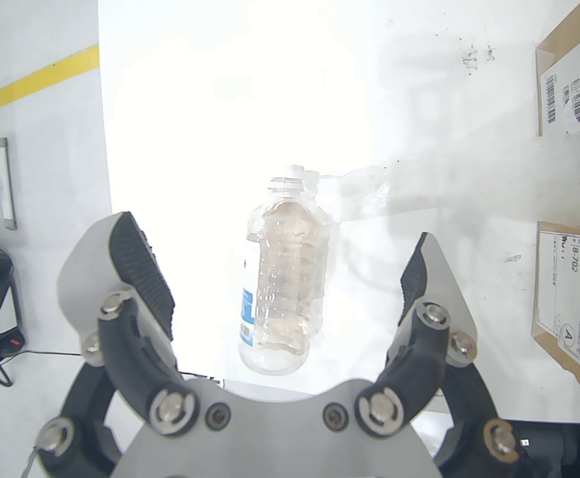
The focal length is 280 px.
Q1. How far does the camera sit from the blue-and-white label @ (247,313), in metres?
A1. 0.236 metres

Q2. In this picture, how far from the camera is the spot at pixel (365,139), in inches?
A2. 9.7 inches

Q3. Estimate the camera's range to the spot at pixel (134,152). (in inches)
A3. 12.6 inches

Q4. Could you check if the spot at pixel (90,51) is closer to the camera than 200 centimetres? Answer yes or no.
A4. yes

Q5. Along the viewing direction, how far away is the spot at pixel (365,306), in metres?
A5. 0.270 metres

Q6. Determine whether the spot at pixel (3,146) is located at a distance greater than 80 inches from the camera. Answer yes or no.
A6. no

